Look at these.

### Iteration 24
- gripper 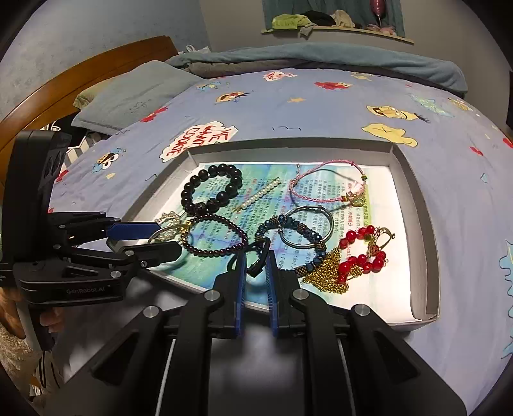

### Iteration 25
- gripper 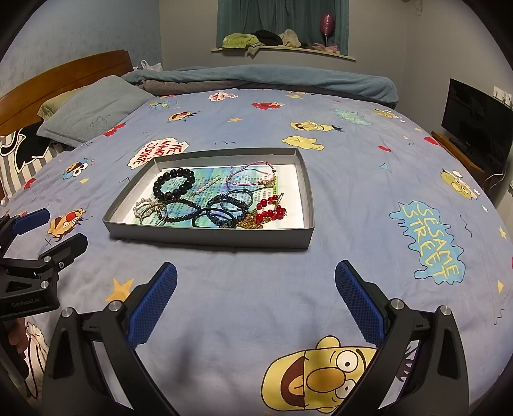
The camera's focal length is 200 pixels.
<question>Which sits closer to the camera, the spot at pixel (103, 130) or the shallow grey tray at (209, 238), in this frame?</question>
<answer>shallow grey tray at (209, 238)</answer>
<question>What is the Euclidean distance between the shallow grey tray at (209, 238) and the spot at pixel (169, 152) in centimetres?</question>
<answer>31.7</answer>
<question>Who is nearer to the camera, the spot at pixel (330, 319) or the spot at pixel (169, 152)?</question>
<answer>spot at pixel (330, 319)</answer>
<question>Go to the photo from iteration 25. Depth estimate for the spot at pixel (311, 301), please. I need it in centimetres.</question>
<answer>17.0</answer>
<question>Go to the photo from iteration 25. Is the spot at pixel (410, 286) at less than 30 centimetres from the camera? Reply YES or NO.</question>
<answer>YES</answer>
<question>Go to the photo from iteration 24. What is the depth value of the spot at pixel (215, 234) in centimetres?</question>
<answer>19.1</answer>
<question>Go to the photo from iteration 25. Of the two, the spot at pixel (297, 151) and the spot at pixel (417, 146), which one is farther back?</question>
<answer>spot at pixel (417, 146)</answer>
